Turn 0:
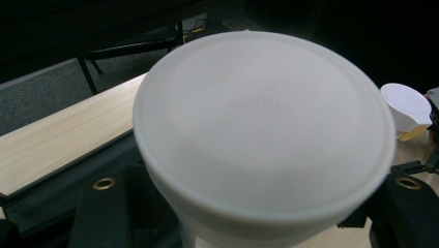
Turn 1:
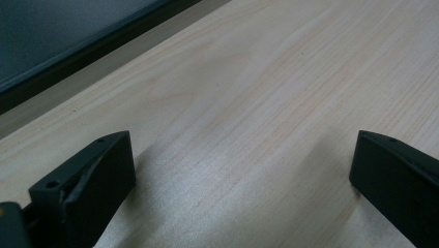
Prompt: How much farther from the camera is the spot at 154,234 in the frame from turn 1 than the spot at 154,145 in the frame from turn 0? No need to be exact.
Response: 3 centimeters.

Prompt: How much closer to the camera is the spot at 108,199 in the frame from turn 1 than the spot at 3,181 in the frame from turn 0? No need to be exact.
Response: 22 centimeters.

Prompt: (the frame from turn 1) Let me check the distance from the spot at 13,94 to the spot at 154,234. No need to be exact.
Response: 13 centimeters.

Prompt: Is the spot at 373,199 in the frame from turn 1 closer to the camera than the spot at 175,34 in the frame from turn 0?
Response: Yep.

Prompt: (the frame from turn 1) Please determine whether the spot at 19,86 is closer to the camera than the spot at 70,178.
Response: Nope.

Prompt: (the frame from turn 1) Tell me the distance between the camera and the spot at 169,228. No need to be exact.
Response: 10 centimeters.

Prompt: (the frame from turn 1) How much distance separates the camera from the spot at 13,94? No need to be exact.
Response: 14 centimeters.

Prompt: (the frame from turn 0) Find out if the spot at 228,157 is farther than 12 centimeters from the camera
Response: Nope.

